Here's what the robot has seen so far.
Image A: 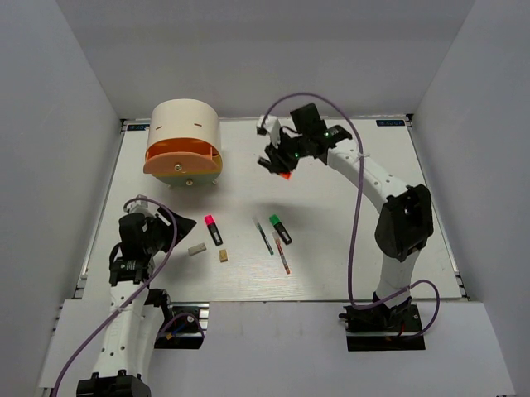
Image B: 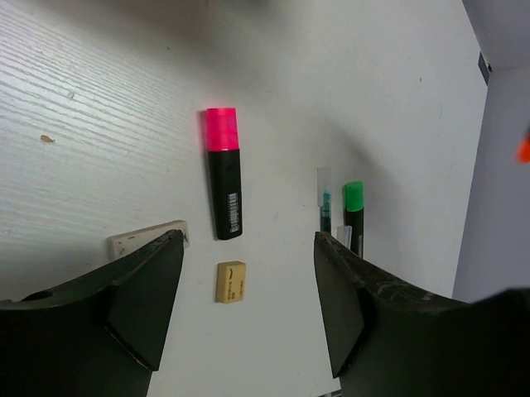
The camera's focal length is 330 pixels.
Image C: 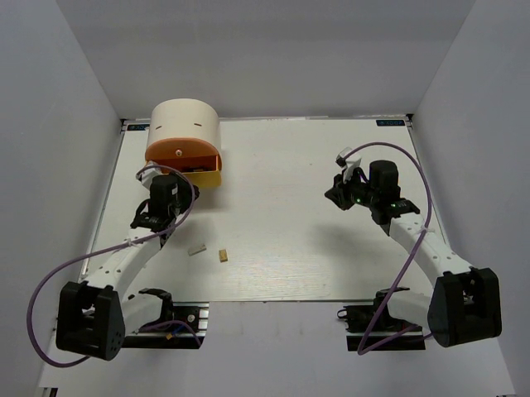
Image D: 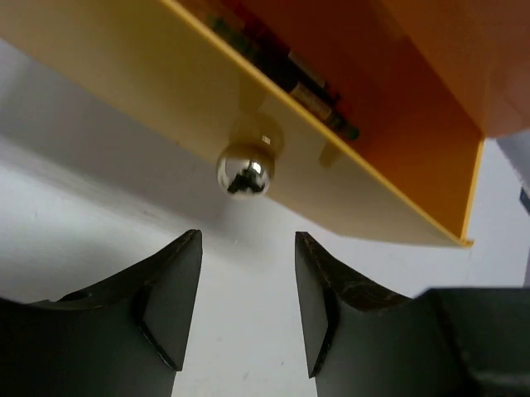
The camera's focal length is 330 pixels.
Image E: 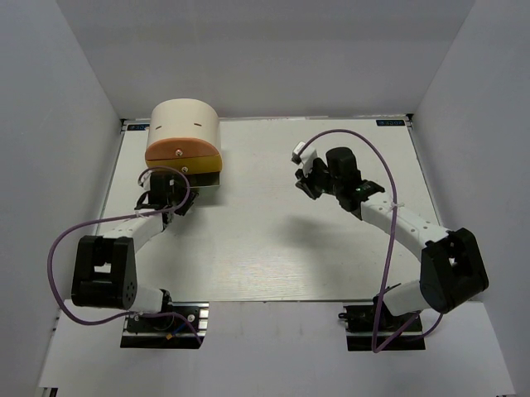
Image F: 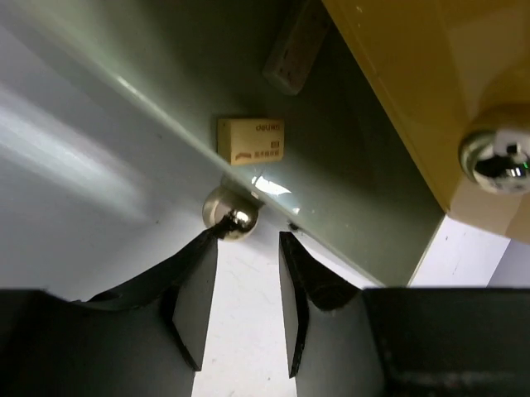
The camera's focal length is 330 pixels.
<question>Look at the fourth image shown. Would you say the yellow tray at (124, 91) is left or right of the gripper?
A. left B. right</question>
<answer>A.</answer>
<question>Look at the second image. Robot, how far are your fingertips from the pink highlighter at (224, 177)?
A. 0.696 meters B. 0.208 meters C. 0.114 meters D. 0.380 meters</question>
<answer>C.</answer>
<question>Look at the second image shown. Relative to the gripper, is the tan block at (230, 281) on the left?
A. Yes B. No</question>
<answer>A.</answer>
